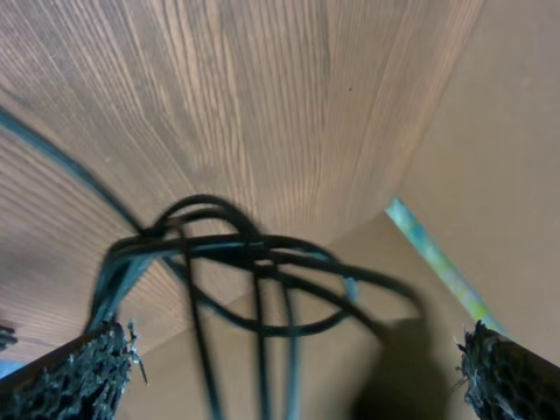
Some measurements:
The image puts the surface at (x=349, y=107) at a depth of 523 millimetres.
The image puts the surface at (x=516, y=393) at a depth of 74 millimetres.
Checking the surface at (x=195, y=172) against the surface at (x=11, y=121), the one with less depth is the surface at (x=11, y=121).
